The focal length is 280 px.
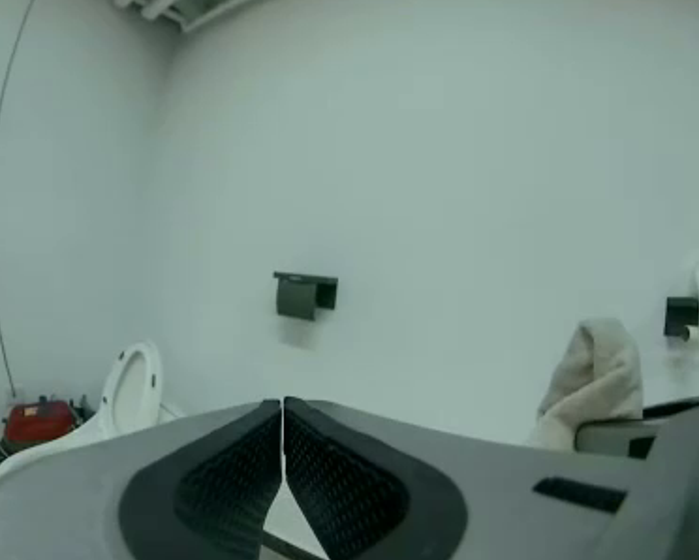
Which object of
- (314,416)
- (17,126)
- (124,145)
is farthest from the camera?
(124,145)

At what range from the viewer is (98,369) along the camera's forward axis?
1036mm

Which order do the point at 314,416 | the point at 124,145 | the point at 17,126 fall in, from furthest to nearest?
the point at 124,145 → the point at 17,126 → the point at 314,416

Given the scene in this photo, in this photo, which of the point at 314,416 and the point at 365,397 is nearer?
the point at 314,416

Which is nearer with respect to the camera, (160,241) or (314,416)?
(314,416)

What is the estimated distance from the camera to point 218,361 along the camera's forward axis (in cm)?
99.7

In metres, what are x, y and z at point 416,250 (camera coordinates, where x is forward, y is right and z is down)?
(0.820, 0.189, -0.081)

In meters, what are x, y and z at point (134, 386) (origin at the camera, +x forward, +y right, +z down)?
(0.740, -0.688, 0.376)

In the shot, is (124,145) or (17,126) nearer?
(17,126)

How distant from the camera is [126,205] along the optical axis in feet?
3.690

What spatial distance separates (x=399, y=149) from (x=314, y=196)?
1.006 feet

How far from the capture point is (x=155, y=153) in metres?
1.196

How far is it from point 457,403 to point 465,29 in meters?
1.169

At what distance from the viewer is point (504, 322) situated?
2.452ft

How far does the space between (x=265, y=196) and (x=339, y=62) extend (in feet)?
1.912

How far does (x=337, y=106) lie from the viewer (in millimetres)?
901

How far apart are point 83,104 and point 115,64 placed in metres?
0.318

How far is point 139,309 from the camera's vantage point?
1.159 meters

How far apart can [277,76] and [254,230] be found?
2.195ft

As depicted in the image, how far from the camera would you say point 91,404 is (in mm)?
994

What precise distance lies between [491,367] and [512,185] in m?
0.485

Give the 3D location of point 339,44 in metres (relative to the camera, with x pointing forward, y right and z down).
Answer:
(0.905, 0.010, -0.902)

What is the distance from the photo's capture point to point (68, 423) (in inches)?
28.10
